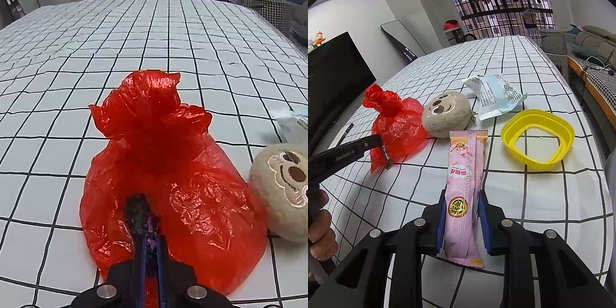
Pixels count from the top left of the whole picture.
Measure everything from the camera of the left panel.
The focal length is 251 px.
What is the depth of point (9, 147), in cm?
22.3
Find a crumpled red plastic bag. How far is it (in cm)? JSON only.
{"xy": [165, 172], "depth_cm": 12.5}
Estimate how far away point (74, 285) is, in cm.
14.1
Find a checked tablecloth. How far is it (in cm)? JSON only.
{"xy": [27, 78], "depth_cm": 31.9}
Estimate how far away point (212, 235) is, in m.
0.122
